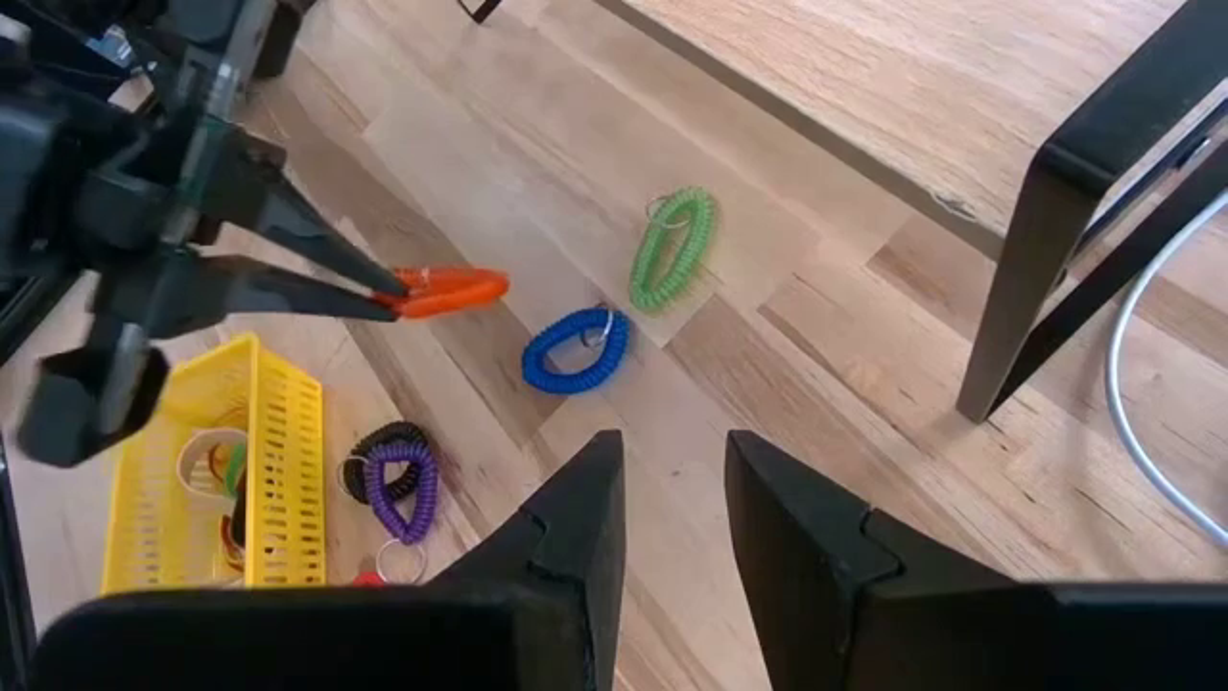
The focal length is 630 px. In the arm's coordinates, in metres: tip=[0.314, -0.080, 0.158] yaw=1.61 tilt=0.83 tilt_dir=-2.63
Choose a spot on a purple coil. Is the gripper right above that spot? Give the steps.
Purple coil: pixel (398, 452)
Where the gripper would land: (839, 525)
Gap right in the image: about -0.214 m
Gap up in the image: about 0.042 m
Image right, in the arm's axes = (cos(yaw), sin(yaw)) = (cos(1.61), sin(1.61)) = (-0.039, 0.999)
Image up, in the arm's axes = (-sin(yaw), cos(yaw)) = (-0.999, -0.039)
Move = gap right * image right + gap up * image up = -0.214 * (-0.039, 0.999) + 0.042 * (-0.999, -0.039) = (-0.034, -0.215) m
Target = tip + move = (0.314, -0.080) + (-0.034, -0.215) = (0.280, -0.295) m
Distance to move = sqrt((-0.034)^2 + (-0.215)^2) = 0.218 m
Lined up (within 0.02 m)? 0.218 >= 0.02, so no
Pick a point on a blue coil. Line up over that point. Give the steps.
Blue coil: pixel (586, 319)
Where the gripper would land: (839, 525)
Gap right in the image: about -0.110 m
Gap up in the image: about 0.104 m
Image right, in the arm's axes = (cos(yaw), sin(yaw)) = (cos(1.61), sin(1.61)) = (-0.039, 0.999)
Image up, in the arm's axes = (-sin(yaw), cos(yaw)) = (-0.999, -0.039)
Move = gap right * image right + gap up * image up = -0.110 * (-0.039, 0.999) + 0.104 * (-0.999, -0.039) = (-0.100, -0.114) m
Target = tip + move = (0.314, -0.080) + (-0.100, -0.114) = (0.214, -0.194) m
Distance to move = sqrt((-0.100)^2 + (-0.114)^2) = 0.152 m
Lined up before moving (within 0.02 m)? 0.152 >= 0.02, so no
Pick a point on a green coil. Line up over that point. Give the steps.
Green coil: pixel (687, 208)
Where the gripper would land: (839, 525)
Gap right in the image: about -0.055 m
Gap up in the image: about 0.158 m
Image right, in the arm's axes = (cos(yaw), sin(yaw)) = (cos(1.61), sin(1.61)) = (-0.039, 0.999)
Image up, in the arm's axes = (-sin(yaw), cos(yaw)) = (-0.999, -0.039)
Move = gap right * image right + gap up * image up = -0.055 * (-0.039, 0.999) + 0.158 * (-0.999, -0.039) = (-0.156, -0.061) m
Target = tip + move = (0.314, -0.080) + (-0.156, -0.061) = (0.158, -0.141) m
Distance to move = sqrt((-0.156)^2 + (-0.061)^2) = 0.168 m
Lined up before moving (within 0.02 m)? 0.168 >= 0.02, so no
